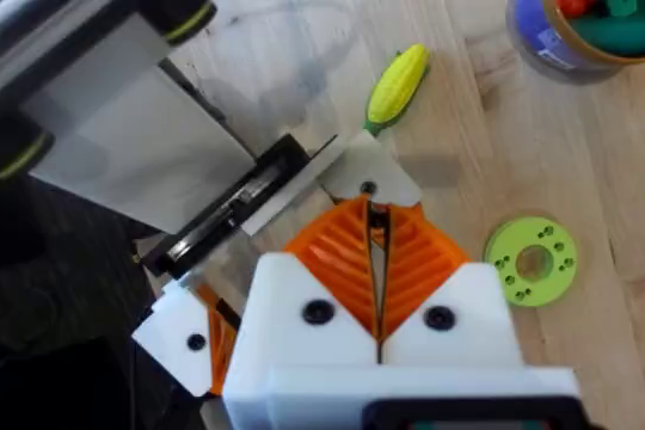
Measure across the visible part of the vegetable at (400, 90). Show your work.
Physical span ≈ 3.4 cm
Opposite edges: (380, 78), (413, 98)
Span in pixels = √((413 - 380)² + (98 - 78)²) = 39 px
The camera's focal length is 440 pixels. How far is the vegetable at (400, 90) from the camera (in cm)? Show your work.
Distance from the camera = focal length · physical span / span in pixels = 440 · 3.4 / 39 = 38.4 cm
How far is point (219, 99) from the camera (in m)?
0.411
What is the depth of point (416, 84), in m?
0.399
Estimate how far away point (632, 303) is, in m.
0.460
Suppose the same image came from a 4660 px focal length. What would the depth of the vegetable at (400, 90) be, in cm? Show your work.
Distance from the camera = focal length · physical span / span in pixels = 4660 · 3.4 / 39 = 406.3 cm
